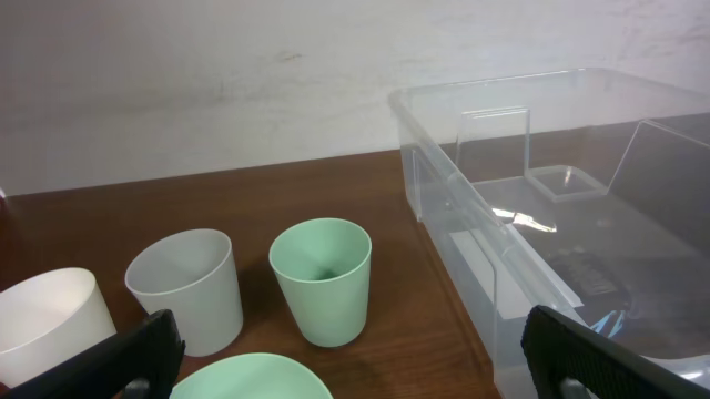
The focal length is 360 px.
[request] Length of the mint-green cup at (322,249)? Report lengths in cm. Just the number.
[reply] 10
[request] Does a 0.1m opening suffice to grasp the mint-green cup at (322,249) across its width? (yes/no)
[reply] Yes
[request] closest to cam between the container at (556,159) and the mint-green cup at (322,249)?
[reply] mint-green cup
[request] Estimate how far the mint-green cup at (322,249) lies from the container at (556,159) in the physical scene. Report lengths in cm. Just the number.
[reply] 33
